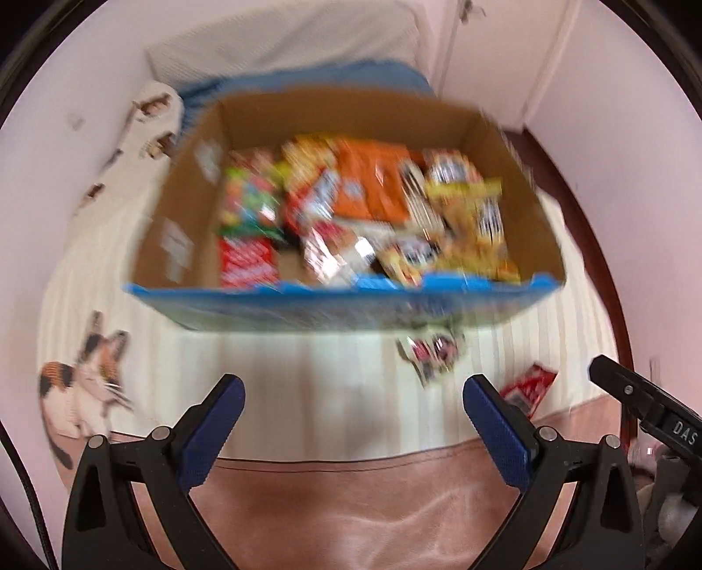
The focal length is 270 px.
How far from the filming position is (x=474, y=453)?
21.7 centimetres

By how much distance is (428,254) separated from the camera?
0.246 m

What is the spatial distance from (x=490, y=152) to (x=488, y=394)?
305mm

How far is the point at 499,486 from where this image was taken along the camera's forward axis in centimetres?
20.4

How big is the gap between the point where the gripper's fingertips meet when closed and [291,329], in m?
0.118

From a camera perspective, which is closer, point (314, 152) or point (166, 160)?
point (314, 152)

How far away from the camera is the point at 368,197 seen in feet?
0.816

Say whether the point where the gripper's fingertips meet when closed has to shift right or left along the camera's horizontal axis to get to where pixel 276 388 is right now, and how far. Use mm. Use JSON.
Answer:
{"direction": "left", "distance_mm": 73}

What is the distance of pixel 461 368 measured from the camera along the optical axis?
0.804 ft

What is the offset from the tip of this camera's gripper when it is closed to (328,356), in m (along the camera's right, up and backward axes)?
(-0.024, -0.023, -0.117)

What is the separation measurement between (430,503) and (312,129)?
0.451 m

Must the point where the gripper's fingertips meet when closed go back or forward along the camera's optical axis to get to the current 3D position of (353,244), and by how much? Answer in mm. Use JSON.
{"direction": "forward", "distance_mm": 107}

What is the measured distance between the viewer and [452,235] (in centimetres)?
25.9

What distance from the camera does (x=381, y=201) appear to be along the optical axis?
0.248 meters

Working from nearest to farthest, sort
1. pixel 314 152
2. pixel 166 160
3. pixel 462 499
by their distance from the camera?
pixel 462 499
pixel 314 152
pixel 166 160

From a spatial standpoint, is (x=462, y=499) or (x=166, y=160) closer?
(x=462, y=499)

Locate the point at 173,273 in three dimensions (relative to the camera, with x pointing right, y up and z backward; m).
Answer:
(-0.167, 0.020, -0.205)

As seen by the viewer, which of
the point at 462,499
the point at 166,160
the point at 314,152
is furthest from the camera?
the point at 166,160

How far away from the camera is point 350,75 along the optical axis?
946 millimetres

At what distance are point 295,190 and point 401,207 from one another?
0.111 m

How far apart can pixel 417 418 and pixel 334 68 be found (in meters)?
1.472

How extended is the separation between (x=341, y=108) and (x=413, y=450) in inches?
15.04

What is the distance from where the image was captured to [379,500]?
0.673ft

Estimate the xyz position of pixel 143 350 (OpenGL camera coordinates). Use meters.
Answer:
(-0.227, -0.059, -0.217)

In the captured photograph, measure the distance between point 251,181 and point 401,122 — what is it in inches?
7.79

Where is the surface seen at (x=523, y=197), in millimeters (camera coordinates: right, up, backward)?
(178, 103, -226)
